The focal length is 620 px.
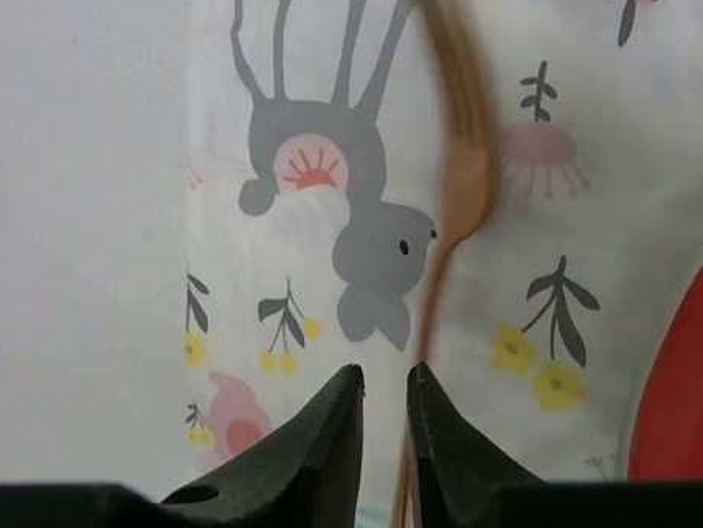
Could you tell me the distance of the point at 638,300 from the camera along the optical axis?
0.438 feet

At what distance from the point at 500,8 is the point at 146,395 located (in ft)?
0.679

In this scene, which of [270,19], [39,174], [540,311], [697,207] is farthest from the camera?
[39,174]

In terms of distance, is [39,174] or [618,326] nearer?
[618,326]

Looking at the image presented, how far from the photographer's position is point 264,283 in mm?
206

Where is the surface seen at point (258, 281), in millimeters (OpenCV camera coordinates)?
(-31, 6, 208)

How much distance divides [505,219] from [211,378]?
13.5 centimetres

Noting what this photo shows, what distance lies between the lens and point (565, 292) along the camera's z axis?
0.144 m

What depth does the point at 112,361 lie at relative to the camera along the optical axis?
274 millimetres

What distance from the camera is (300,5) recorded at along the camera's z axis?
17.4 centimetres

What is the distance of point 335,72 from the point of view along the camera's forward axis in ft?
0.562

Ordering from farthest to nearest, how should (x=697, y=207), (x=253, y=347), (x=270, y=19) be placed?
1. (x=253, y=347)
2. (x=270, y=19)
3. (x=697, y=207)

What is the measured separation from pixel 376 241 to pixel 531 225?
0.047 meters

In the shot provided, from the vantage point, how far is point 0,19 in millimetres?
264

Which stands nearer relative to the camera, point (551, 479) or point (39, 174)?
point (551, 479)

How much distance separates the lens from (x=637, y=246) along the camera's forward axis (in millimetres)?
132

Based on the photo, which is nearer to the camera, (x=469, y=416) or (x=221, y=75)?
(x=469, y=416)

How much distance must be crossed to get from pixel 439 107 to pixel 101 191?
0.504 ft

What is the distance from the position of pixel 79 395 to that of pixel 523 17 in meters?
0.261

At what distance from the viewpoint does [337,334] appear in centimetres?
19.2

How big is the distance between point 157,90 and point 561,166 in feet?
0.468

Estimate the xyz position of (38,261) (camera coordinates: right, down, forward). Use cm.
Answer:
(-14.3, -0.1, 29.3)

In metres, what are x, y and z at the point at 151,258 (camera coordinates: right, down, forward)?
(-0.076, -0.002, 0.240)
